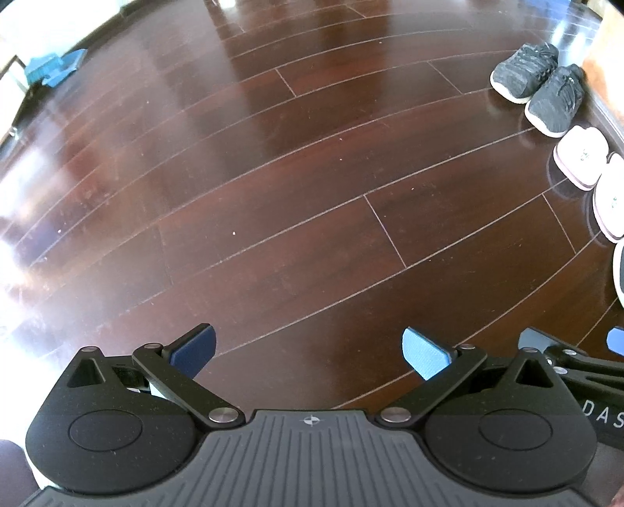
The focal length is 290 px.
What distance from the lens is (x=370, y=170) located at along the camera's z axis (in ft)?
1.35

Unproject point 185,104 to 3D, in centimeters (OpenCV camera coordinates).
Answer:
(-27.0, -34.0, 50.4)

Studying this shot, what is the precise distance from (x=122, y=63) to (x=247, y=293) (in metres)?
0.94

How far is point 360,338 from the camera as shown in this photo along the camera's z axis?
35.2 cm

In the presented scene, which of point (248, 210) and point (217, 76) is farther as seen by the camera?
point (217, 76)

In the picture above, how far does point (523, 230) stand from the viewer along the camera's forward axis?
358mm

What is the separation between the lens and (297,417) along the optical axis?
0.06 meters

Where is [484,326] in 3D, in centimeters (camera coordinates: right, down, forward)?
(22.7, 8.1, 33.3)

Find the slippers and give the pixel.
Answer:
(585,164)

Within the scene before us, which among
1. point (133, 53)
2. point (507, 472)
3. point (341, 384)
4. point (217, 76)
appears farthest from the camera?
point (133, 53)

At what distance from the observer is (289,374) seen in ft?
1.15

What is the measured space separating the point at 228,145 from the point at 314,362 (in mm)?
375

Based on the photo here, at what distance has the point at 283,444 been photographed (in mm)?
53

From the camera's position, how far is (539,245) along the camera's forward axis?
0.35 metres

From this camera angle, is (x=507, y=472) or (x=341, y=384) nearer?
(x=507, y=472)

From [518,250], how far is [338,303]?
10.98 inches

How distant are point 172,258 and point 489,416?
445 millimetres

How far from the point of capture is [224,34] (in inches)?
22.76

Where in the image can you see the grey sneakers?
(543, 91)
